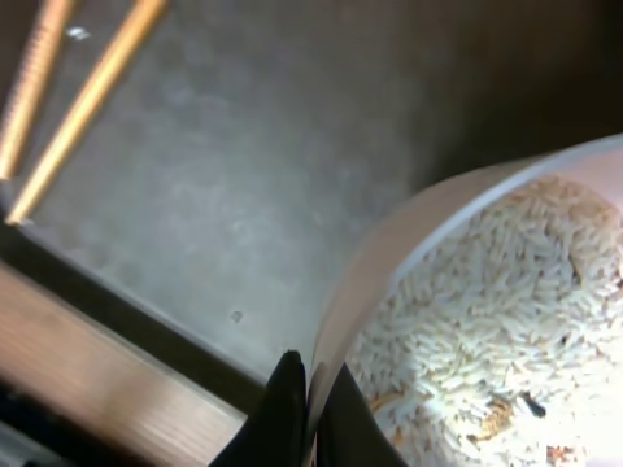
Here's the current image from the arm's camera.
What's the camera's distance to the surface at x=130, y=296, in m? ~0.205 meters
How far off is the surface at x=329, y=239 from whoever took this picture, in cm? ~18.1 centimeters
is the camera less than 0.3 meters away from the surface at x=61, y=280 Yes
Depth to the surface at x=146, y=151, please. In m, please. ~0.181 meters
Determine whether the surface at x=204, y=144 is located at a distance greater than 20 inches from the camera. No
